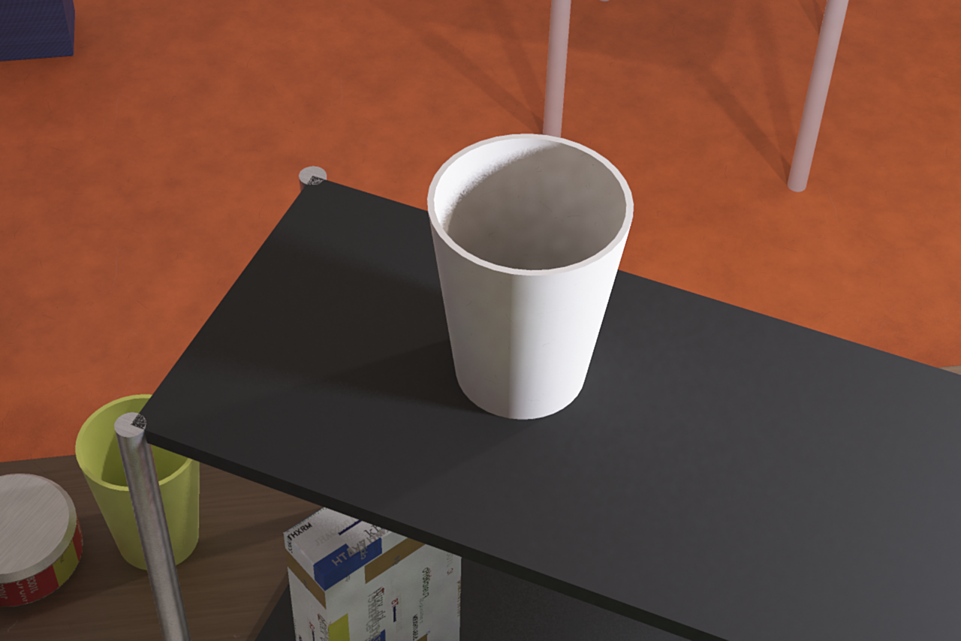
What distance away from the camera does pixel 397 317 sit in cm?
79.5

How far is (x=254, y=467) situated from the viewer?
731mm

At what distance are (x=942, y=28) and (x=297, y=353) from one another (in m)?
2.185

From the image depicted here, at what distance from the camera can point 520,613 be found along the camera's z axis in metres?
1.023

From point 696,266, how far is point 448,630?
1421 millimetres

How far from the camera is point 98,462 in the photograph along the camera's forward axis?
1023mm

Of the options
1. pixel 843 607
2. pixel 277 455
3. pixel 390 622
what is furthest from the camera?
pixel 390 622

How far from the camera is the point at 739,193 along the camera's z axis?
2.438 meters

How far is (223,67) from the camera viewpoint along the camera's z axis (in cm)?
261.4

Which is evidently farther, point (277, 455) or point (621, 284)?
point (621, 284)

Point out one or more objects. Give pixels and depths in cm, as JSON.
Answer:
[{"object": "cup", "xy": [526, 226], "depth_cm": 75.3}]

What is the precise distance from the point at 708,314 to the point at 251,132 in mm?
1792

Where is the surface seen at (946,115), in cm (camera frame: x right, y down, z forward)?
(73.6, -32.4, 257.1)

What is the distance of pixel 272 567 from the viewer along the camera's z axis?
105.5 cm

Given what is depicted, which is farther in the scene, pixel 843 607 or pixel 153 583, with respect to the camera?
pixel 153 583

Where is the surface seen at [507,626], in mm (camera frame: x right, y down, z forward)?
(17, 191, 1016)

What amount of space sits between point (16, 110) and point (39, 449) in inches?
26.86

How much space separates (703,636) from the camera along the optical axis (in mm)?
681
